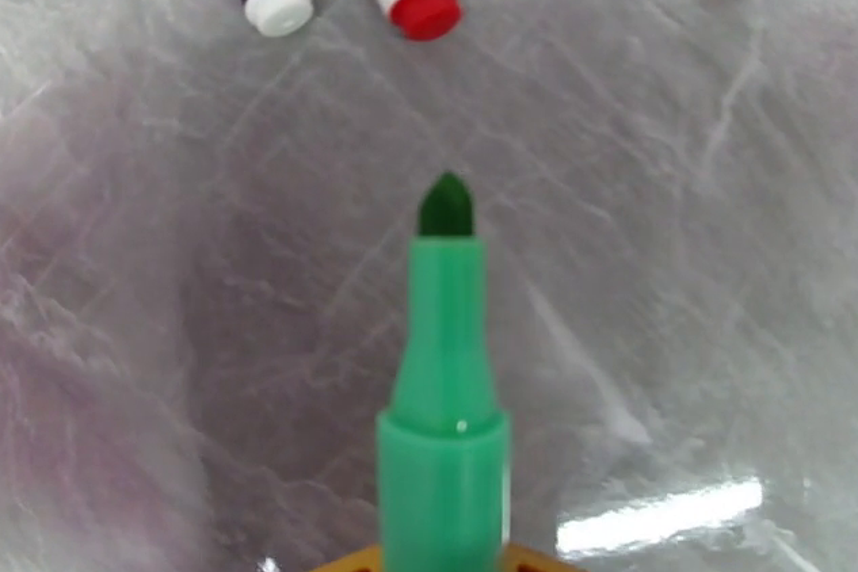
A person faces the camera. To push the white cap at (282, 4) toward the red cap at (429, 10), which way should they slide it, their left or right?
left
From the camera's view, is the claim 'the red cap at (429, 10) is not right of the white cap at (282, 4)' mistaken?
yes
